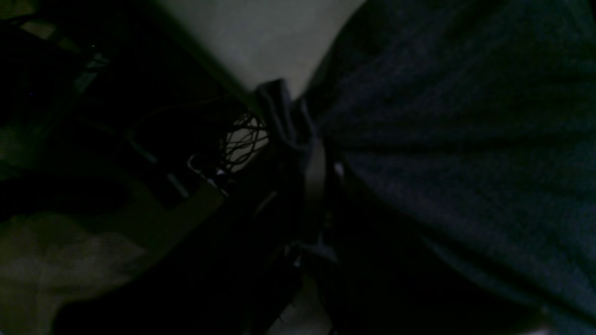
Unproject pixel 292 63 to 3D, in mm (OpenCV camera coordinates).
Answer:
(-5, -50, 119)

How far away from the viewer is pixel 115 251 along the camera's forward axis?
30.54 inches

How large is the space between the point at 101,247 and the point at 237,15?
93.4 centimetres

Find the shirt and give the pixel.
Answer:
(283, 116)

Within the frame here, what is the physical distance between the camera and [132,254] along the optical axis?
2.575 feet

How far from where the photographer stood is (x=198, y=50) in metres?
0.110

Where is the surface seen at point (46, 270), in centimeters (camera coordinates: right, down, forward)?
(-76.9, 30.0, 74.2)

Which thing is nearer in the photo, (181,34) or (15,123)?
(181,34)

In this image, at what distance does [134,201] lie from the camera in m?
0.779

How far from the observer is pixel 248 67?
11.3cm

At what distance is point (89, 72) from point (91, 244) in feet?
1.640

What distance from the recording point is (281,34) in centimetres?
11.6

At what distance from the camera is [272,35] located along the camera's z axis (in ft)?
0.376

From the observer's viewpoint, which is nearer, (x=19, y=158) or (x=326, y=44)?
(x=326, y=44)

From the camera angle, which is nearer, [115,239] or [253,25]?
[253,25]

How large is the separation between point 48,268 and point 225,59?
1.024m

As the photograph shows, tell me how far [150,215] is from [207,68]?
0.824m

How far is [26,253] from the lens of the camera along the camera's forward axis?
73.1 centimetres
